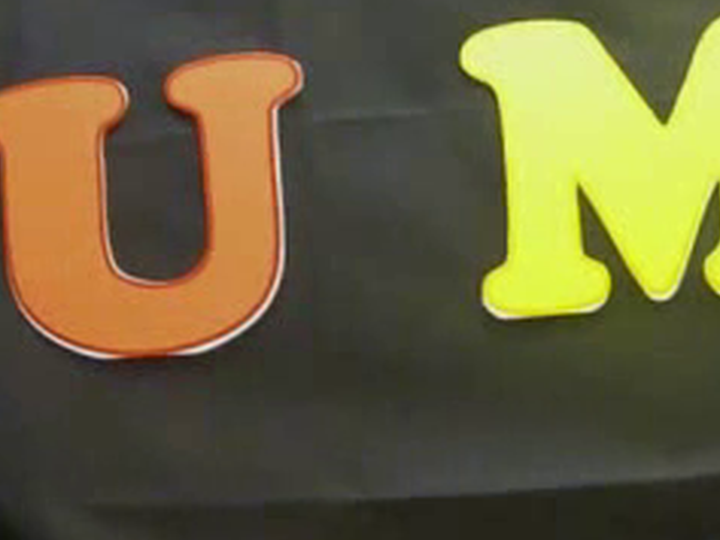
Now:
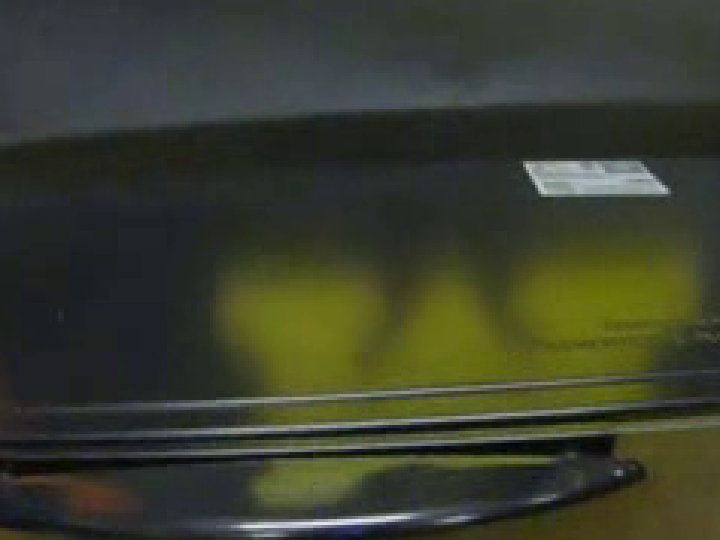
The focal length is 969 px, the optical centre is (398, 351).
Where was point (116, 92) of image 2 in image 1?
[450, 463]
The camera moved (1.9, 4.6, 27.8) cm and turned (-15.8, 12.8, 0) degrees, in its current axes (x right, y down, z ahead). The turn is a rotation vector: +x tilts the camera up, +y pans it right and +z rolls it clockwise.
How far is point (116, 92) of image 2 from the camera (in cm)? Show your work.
In image 1: (450, 463)
Lens distortion: too large to triangulate
Depth by eye ≈ 49.1 cm
